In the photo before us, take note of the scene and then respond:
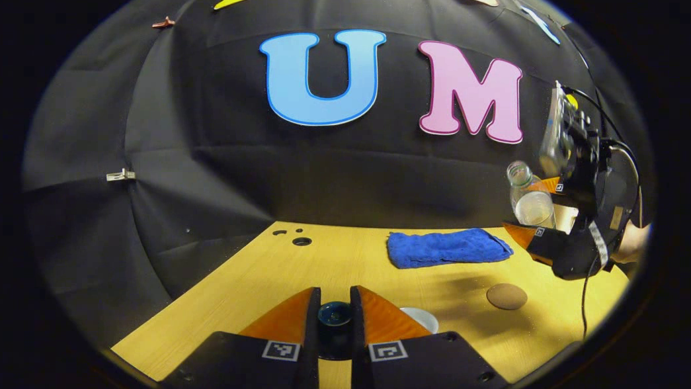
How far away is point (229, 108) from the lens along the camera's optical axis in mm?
497

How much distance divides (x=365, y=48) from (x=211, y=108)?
0.490m

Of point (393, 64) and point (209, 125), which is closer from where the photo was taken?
point (393, 64)

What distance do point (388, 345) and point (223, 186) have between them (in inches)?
27.10

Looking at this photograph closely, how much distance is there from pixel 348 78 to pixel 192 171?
0.575m

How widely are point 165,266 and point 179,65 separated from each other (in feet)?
2.653

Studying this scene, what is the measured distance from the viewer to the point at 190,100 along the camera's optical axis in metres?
0.474

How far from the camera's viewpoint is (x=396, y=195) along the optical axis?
0.590m

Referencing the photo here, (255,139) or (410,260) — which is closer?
(410,260)

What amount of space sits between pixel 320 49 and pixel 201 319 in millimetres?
726

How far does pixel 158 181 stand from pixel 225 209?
0.863 feet

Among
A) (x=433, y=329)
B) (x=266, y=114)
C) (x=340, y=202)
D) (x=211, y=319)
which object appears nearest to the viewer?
(x=433, y=329)

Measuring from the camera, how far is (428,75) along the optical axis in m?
0.430

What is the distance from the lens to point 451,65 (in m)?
0.400

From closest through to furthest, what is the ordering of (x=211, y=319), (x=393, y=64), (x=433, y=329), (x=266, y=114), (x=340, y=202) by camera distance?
(x=433, y=329)
(x=211, y=319)
(x=393, y=64)
(x=266, y=114)
(x=340, y=202)

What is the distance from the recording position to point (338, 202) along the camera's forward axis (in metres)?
0.621

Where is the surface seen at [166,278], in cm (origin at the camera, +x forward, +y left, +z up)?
(47.1, 61.5, -34.1)

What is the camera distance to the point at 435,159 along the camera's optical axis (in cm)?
53.1

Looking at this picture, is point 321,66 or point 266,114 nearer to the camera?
point 321,66

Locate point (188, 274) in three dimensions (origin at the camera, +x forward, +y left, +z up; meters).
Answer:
(0.536, 0.549, -0.328)

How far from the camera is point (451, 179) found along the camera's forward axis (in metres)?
0.552

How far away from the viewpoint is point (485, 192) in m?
0.556

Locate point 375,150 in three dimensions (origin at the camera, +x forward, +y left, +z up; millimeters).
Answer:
(537, -79, 131)
